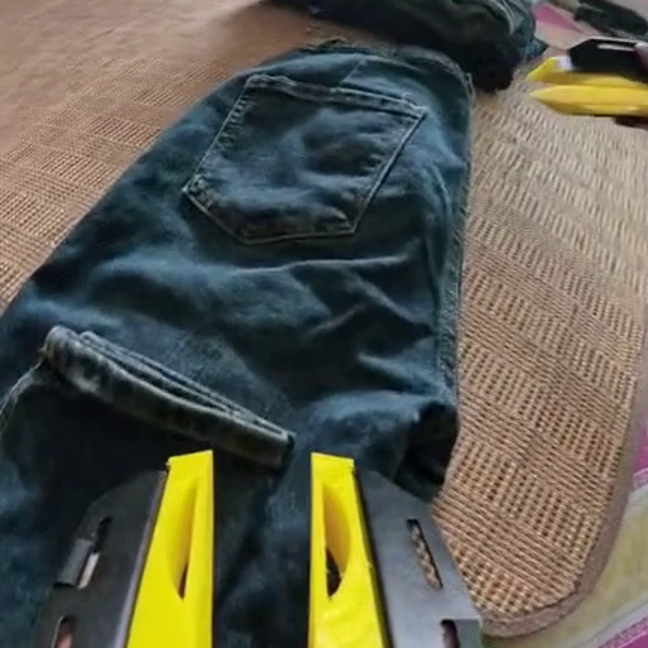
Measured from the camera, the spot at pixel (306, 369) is 30.1 cm away.
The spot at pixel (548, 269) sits 40.6 cm from the camera.
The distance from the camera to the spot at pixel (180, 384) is 26.9 cm.
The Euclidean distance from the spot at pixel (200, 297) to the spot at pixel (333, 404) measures 13.1 cm.
